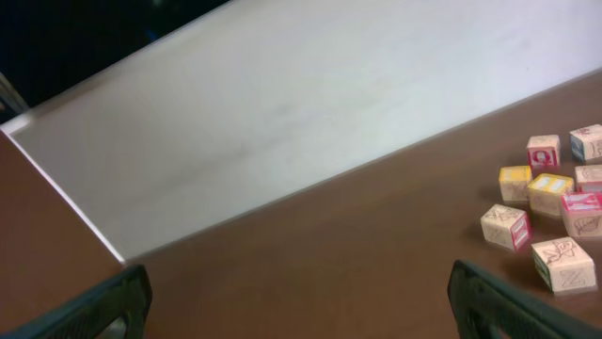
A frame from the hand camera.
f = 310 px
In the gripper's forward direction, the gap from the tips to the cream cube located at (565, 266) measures 11.4 cm.
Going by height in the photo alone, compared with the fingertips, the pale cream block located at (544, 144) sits higher.
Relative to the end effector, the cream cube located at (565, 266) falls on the right.
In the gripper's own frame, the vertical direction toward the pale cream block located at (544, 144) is down.
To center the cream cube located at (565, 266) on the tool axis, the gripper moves 21.3 cm to the right and 10.4 cm down.
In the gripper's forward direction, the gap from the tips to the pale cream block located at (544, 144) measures 29.2 cm.
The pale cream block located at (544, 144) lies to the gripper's right.
